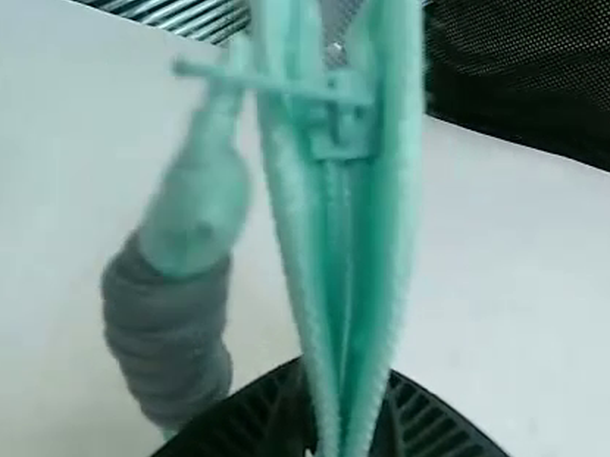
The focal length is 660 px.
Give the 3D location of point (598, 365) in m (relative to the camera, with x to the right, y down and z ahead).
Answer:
(0.146, 0.068, 0.315)

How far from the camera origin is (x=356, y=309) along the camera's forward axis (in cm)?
11.1

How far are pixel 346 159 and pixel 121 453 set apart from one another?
0.208 meters

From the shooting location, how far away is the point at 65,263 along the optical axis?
0.347 meters

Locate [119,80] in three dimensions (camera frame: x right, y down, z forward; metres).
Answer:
(-0.126, -0.101, 0.479)

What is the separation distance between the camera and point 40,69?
0.481 metres

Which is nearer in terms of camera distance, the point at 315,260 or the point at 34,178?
the point at 315,260

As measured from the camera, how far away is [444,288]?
0.349m

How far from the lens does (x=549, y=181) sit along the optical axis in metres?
0.427

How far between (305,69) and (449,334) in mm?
246

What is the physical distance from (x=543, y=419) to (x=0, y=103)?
0.377m

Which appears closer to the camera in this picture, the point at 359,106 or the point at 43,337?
the point at 359,106

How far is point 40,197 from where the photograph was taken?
0.383 m

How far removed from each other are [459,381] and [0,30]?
1.381 feet

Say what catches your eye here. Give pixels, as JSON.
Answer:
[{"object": "green zipper band", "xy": [338, 218]}]

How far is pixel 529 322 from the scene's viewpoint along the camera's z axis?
0.333m

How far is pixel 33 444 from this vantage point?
271 mm

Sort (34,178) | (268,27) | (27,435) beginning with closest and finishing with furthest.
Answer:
(268,27)
(27,435)
(34,178)
